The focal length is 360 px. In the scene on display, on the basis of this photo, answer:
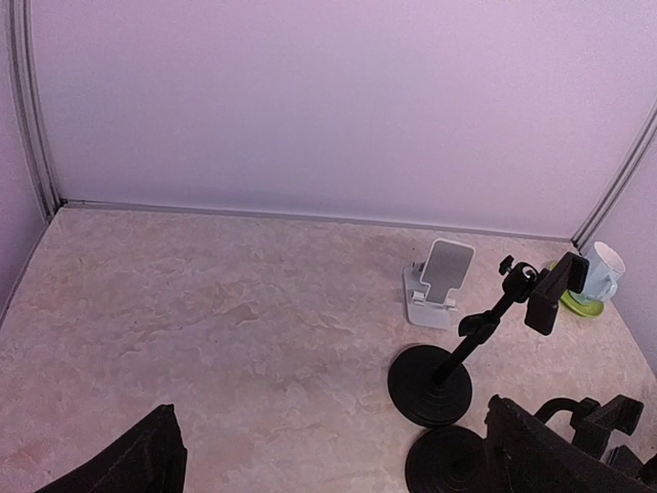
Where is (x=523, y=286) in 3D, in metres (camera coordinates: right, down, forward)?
(0.164, 0.033, 0.276)

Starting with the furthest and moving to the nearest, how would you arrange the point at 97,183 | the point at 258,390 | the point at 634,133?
1. the point at 634,133
2. the point at 97,183
3. the point at 258,390

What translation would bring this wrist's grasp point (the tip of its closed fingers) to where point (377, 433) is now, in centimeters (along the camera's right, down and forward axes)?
(5.1, 15.6, 26.9)

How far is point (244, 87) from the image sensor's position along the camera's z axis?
0.469 metres

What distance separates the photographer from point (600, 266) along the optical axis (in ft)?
1.737

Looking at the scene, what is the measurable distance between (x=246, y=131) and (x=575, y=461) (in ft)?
1.775

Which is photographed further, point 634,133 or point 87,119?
point 634,133

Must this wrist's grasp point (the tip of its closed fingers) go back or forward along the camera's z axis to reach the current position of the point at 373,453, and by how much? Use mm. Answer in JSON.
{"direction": "forward", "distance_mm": 251}

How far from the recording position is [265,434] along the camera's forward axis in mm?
338

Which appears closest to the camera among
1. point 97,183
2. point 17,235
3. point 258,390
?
point 258,390

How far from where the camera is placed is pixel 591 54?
470mm

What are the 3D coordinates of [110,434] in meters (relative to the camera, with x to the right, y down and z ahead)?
(-0.225, 0.193, 0.290)

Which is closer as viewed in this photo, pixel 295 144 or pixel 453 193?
pixel 295 144

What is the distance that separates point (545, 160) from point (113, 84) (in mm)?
777

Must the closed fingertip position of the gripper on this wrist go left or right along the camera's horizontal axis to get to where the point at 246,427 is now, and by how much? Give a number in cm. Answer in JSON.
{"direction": "left", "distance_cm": 8.7}

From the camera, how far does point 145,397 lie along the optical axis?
332 mm

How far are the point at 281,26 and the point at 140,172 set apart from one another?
0.320 meters

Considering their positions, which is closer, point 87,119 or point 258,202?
point 87,119

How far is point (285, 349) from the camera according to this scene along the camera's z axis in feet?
1.380

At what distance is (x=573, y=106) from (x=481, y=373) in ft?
1.693

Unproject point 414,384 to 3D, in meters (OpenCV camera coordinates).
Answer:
(0.100, 0.163, 0.402)

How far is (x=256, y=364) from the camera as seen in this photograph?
0.398 meters

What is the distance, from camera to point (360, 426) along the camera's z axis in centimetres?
36.6

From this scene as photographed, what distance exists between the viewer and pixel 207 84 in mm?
456

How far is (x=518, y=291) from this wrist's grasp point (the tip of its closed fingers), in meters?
0.247

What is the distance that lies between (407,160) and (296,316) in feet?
1.055

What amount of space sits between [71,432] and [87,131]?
1.418 ft
